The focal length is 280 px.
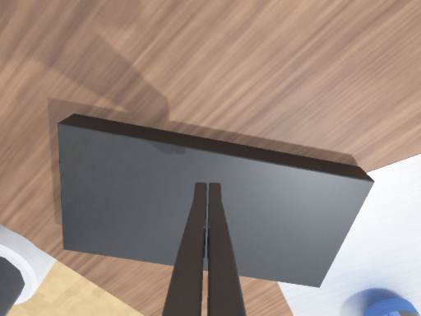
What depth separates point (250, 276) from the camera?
0.256m

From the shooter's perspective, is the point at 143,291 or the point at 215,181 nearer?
the point at 215,181

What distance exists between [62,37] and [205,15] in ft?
0.334

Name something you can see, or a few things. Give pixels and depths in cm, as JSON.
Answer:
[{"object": "box", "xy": [153, 195], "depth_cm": 21.9}]

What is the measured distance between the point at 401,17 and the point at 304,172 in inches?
4.86

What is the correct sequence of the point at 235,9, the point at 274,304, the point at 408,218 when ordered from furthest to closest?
the point at 274,304 > the point at 408,218 > the point at 235,9

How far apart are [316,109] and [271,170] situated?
60mm

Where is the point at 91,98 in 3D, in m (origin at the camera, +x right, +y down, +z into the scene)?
(-0.092, -0.046, 0.214)

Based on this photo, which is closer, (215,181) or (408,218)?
(215,181)

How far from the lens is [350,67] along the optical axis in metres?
0.202

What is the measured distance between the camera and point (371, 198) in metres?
0.249

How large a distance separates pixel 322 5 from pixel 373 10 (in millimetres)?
35

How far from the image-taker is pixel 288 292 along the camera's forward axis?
11.92 inches

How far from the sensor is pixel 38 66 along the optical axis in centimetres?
20.4

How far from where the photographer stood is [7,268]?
255 mm

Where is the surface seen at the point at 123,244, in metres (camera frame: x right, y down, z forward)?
(-0.076, 0.075, 0.240)

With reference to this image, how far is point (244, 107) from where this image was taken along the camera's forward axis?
0.707 feet

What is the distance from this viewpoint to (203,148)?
0.672 ft
